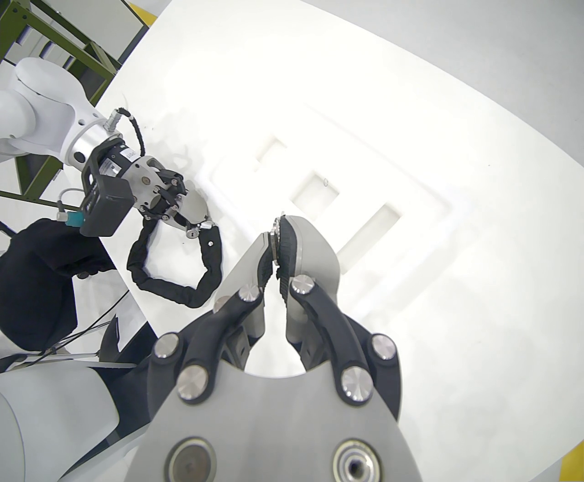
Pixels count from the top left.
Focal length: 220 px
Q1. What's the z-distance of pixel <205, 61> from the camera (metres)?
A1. Around 0.401 metres.

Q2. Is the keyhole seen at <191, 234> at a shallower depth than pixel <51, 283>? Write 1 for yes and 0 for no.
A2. 1

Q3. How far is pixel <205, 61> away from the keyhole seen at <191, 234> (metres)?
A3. roughly 0.339 metres

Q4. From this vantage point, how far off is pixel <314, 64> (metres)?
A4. The depth is 0.324 metres.

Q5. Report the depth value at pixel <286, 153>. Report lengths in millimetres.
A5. It's 293 millimetres away.

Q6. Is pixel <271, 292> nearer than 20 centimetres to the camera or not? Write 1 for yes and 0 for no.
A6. 0

